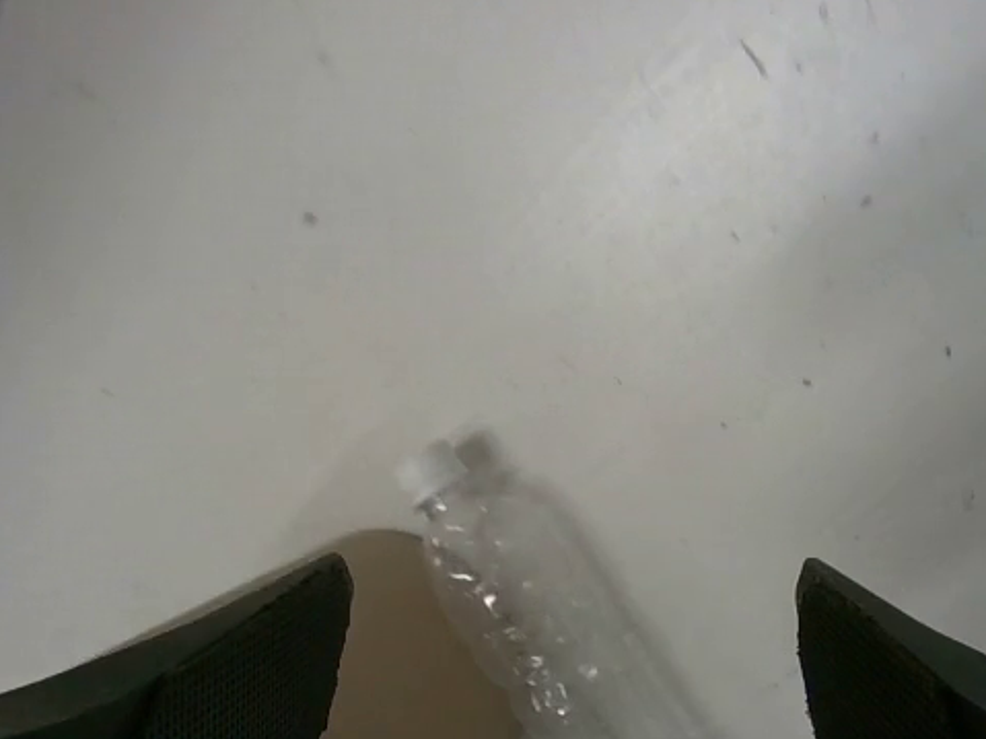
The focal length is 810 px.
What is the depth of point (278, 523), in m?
0.484
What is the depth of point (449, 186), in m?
0.368
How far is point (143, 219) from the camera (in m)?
0.447
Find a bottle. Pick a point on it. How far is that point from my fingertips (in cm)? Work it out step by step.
Where the fingertips would meet: at (571, 577), depth ≈ 14.9 cm
Bottle: at (544, 624), depth ≈ 43.1 cm
Forward = object depth − fingertip depth = 43.1 − 14.9 = 28.2 cm
Right of the fingertips ≈ -2.6 cm
Down from the fingertips ≈ 5.7 cm
Distance = √(forward² + right² + down²) = √(28.2² + (-2.6)² + 5.7²) = 28.9 cm
